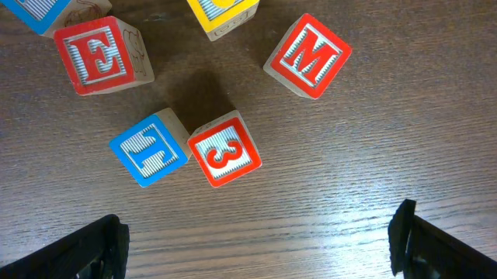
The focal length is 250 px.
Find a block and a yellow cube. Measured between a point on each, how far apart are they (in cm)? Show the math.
Block: pixel (309, 56), depth ≈ 12.3 cm
Yellow cube: pixel (221, 15), depth ≈ 11.7 cm
Difference across the image ≈ 4.6 cm
Depth difference = 12.3 - 11.7 = 0.6 cm
Distance = sqrt(difference across the image^2 + depth difference^2) = sqrt(4.6^2 + 0.6^2) = 4.6 cm
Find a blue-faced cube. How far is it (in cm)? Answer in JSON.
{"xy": [47, 15], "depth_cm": 11.2}
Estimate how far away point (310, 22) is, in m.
0.119
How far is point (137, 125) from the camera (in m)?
0.126
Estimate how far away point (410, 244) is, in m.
0.081
